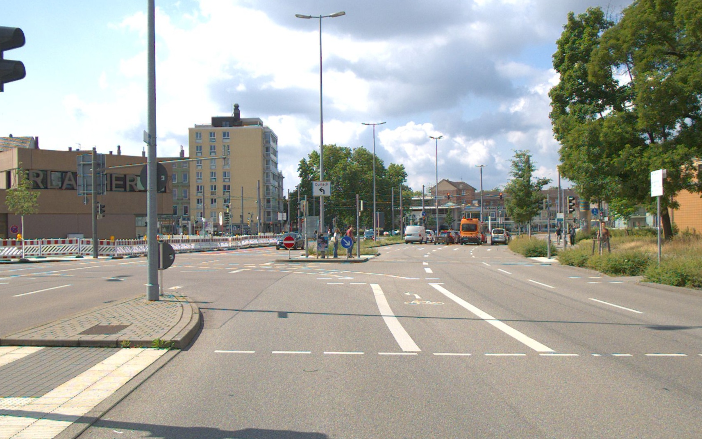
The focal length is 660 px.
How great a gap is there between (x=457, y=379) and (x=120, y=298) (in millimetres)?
10229

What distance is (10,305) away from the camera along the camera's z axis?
13.4m

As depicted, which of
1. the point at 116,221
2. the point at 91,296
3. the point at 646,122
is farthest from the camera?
the point at 116,221

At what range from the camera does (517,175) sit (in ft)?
152

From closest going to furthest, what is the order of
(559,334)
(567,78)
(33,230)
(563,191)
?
1. (559,334)
2. (563,191)
3. (567,78)
4. (33,230)

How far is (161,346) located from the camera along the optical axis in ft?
27.9

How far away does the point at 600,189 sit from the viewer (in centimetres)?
2696

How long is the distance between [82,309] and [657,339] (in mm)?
10304

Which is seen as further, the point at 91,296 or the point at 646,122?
the point at 646,122

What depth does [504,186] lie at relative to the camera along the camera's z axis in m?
45.6

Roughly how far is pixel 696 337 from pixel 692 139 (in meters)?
31.8

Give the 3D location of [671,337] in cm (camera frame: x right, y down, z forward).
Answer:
(484, 171, 1005)

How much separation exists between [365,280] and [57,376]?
48.3 feet

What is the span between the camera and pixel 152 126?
1344 cm

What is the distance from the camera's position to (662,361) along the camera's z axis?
321 inches

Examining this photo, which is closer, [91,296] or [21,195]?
[91,296]

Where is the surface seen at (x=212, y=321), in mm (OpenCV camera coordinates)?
(-2405, 1680, 11438)

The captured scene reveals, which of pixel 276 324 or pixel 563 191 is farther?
pixel 563 191

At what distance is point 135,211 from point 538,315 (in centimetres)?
4817

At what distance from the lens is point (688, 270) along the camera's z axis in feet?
61.0

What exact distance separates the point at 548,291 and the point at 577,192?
419 inches

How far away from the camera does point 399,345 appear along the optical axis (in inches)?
366

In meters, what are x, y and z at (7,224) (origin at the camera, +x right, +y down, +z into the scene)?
(-25.41, 0.35, 48.63)
